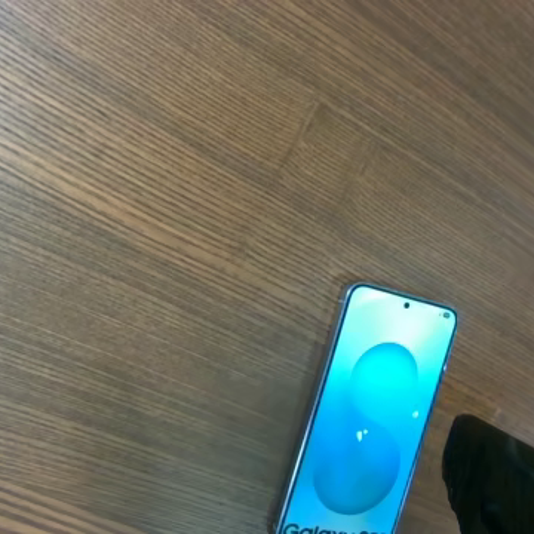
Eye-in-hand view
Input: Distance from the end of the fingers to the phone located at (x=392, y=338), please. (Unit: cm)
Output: 18 centimeters.
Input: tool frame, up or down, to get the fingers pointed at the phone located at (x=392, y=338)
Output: Down.
